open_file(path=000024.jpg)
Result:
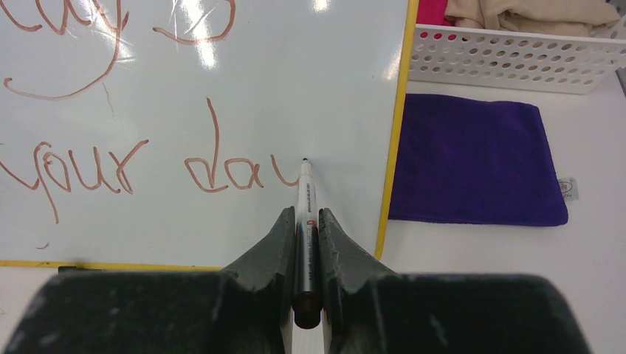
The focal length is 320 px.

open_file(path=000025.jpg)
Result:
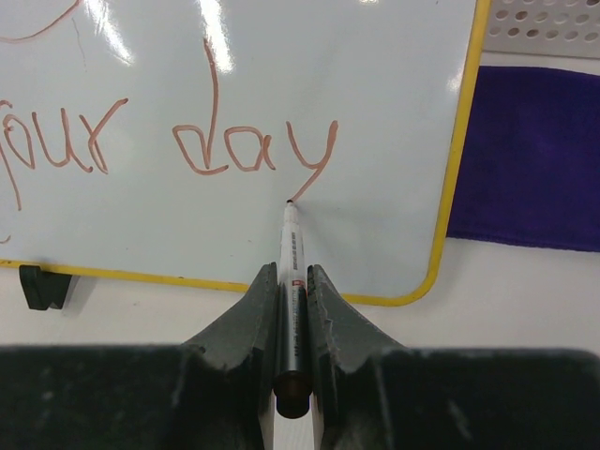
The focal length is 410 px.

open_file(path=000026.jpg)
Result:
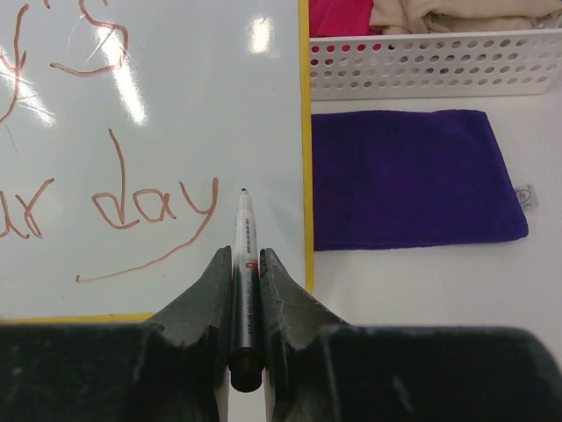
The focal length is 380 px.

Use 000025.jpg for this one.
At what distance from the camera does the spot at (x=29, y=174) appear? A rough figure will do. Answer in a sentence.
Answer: I'd estimate 24 centimetres.
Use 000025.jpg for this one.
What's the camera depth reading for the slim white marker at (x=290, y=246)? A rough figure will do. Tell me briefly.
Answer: Roughly 16 centimetres.
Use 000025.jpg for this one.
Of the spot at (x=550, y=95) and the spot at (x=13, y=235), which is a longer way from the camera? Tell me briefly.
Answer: the spot at (x=550, y=95)
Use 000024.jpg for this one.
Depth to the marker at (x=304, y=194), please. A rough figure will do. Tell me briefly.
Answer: Depth: 16 centimetres.
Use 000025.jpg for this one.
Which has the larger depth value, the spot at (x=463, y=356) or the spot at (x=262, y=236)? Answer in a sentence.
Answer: That would be the spot at (x=262, y=236).
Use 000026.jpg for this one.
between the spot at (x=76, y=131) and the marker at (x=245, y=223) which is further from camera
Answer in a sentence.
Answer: The farther one is the spot at (x=76, y=131).
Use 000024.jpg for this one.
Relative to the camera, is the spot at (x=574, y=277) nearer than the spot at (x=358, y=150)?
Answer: no
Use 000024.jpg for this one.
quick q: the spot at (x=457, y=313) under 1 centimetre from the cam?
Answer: no
